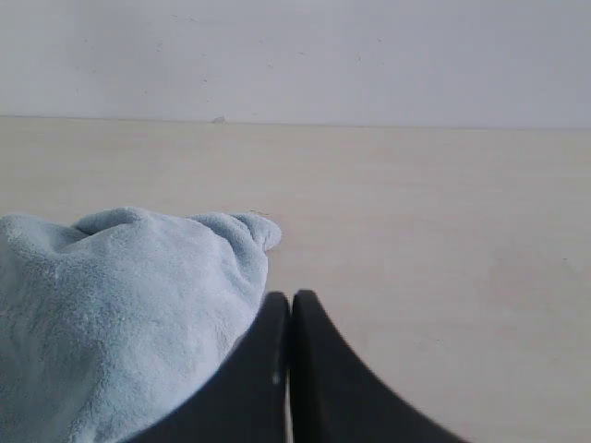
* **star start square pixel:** Not in view.
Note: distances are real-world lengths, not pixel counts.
* **the spot at pixel x=326, y=155 → the spot at pixel x=95, y=379 length:** 403 mm.
* **the towel located at x=111, y=305 depth (from camera):** 256 mm.
